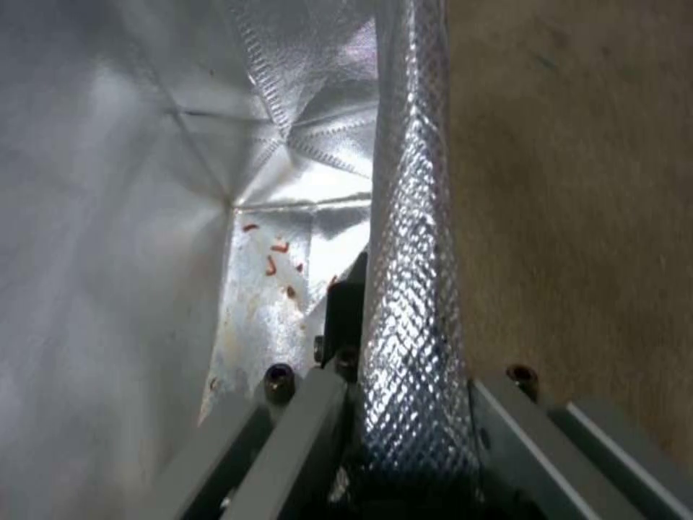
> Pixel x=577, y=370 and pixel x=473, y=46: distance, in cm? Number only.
44.0
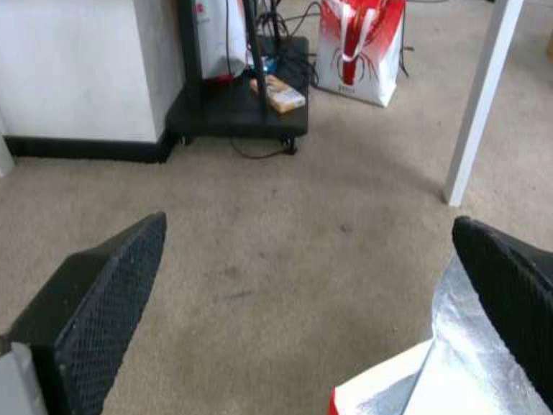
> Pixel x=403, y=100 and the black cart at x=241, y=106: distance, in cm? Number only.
64.8
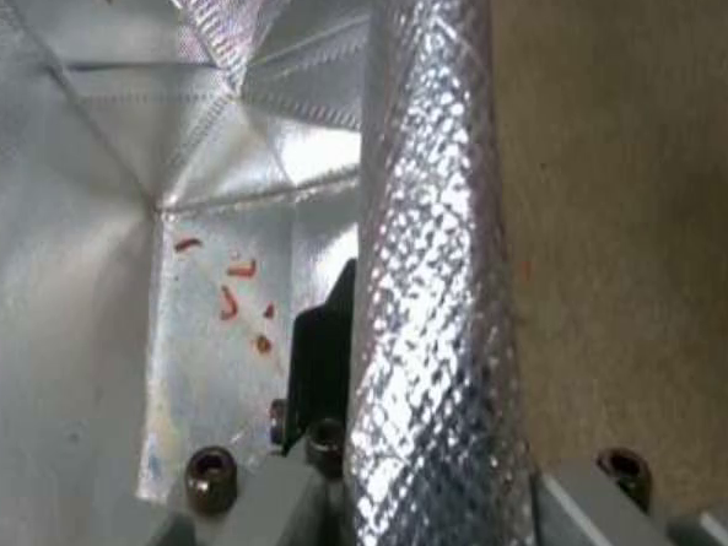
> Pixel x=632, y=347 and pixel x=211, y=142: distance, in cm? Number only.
45.0
